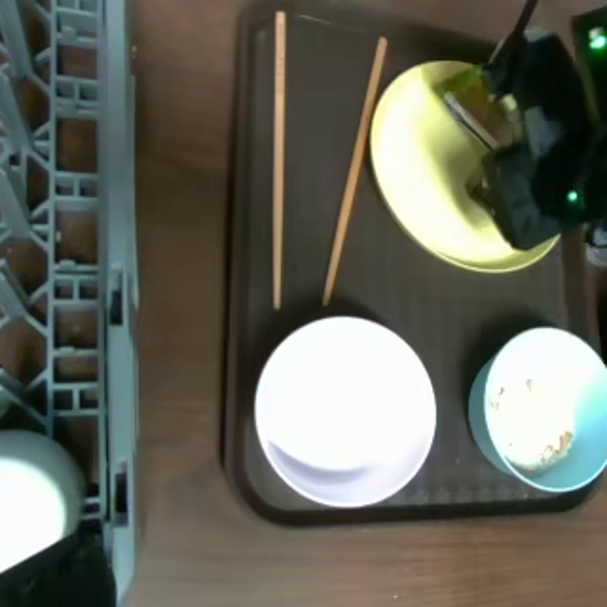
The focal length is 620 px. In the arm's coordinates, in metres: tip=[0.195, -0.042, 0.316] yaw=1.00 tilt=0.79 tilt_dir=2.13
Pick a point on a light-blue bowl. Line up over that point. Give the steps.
Light-blue bowl: pixel (549, 357)
Going straight down, the gripper lands at: (185, 507)
Gap right in the image ≈ 0.262 m
Gap up in the image ≈ 0.116 m
Image right, in the arm's axes = (cos(yaw), sin(yaw)) = (cos(1.00), sin(1.00)) = (0.540, 0.841)
Image up, in the arm's axes = (-sin(yaw), cos(yaw)) = (-0.841, 0.540)
Move = gap right * image right + gap up * image up = 0.262 * (0.540, 0.841) + 0.116 * (-0.841, 0.540) = (0.044, 0.283) m
Goal = tip + move = (0.195, -0.042) + (0.044, 0.283) = (0.239, 0.241) m
Distance to move = sqrt(0.044^2 + 0.283^2) = 0.286 m
Lined up already (within 0.02 m)? 0.286 >= 0.02, so no
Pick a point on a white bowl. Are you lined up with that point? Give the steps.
White bowl: pixel (346, 404)
Going straight down, the gripper lands at: (185, 507)
Gap right in the image ≈ 0.100 m
Gap up in the image ≈ 0.070 m
Image right, in the arm's axes = (cos(yaw), sin(yaw)) = (cos(1.00), sin(1.00)) = (0.540, 0.841)
Image up, in the arm's axes = (-sin(yaw), cos(yaw)) = (-0.841, 0.540)
Move = gap right * image right + gap up * image up = 0.100 * (0.540, 0.841) + 0.070 * (-0.841, 0.540) = (-0.005, 0.122) m
Goal = tip + move = (0.195, -0.042) + (-0.005, 0.122) = (0.190, 0.080) m
Distance to move = sqrt((-0.005)^2 + 0.122^2) = 0.122 m
Lined up (within 0.02 m)? 0.122 >= 0.02, so no
